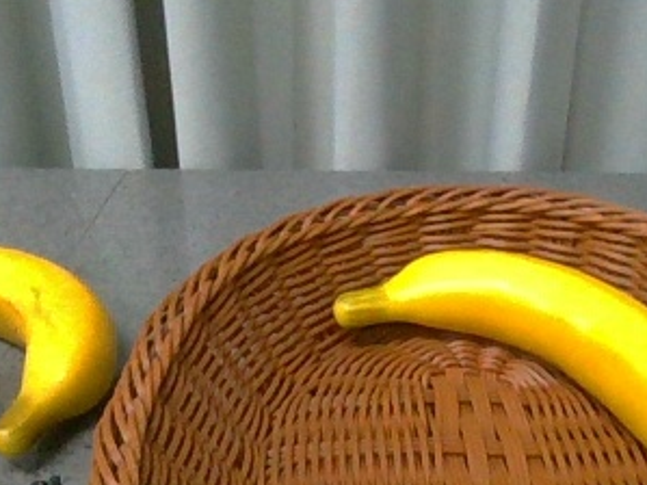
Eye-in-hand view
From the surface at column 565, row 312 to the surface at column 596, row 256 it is 5 centimeters.
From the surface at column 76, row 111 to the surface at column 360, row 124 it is 21 centimeters.
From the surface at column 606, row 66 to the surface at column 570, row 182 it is 9 centimeters.
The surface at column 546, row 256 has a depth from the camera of 40 centimeters.
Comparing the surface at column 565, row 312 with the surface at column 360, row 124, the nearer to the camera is the surface at column 565, row 312.
